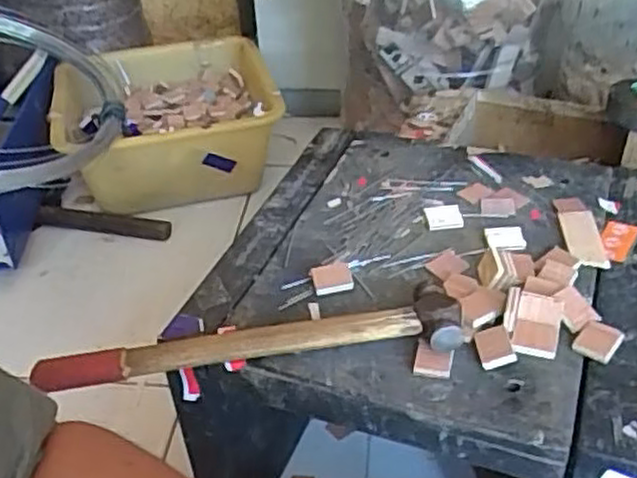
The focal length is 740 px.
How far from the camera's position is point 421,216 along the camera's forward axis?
523 mm

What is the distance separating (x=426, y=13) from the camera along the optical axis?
0.752 meters

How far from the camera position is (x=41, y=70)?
37.03 inches

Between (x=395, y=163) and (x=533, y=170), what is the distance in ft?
0.346

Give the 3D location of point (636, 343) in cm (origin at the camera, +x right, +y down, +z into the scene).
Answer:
(17.8, 5.9, 41.5)

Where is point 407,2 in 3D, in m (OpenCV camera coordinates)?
(0.091, -0.243, 0.758)

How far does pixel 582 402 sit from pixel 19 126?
0.746m

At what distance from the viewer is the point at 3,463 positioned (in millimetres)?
244

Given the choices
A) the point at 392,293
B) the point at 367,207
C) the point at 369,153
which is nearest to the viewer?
the point at 392,293

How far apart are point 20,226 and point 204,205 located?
222mm

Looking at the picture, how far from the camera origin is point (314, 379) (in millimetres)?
411

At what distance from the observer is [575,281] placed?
455mm

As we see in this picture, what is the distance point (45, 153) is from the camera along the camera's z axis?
2.507ft

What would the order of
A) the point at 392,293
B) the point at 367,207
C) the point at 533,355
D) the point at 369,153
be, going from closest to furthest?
1. the point at 533,355
2. the point at 392,293
3. the point at 367,207
4. the point at 369,153

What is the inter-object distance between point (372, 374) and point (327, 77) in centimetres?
68.2

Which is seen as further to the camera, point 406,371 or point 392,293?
point 392,293

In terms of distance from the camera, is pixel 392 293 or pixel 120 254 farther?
pixel 120 254

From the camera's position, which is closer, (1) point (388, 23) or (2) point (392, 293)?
(2) point (392, 293)

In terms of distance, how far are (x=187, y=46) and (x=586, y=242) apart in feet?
2.230

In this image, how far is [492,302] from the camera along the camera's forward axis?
43.9 cm

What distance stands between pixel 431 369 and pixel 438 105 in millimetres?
387

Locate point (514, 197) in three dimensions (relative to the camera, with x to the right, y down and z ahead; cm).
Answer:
(14.3, -3.0, 53.8)

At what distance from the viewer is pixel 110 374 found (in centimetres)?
40.8
